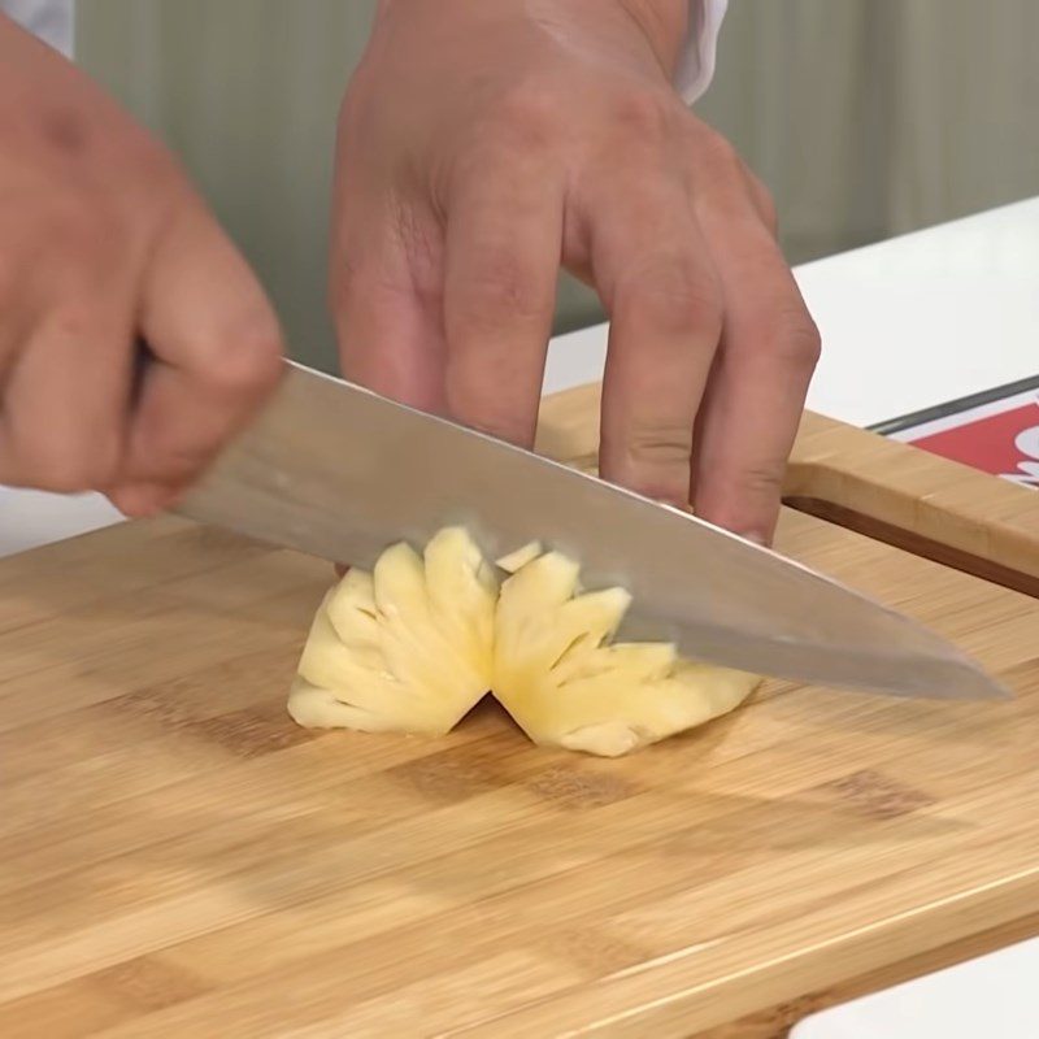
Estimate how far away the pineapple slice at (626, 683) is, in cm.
102.0
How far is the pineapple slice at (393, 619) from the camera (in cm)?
102.7
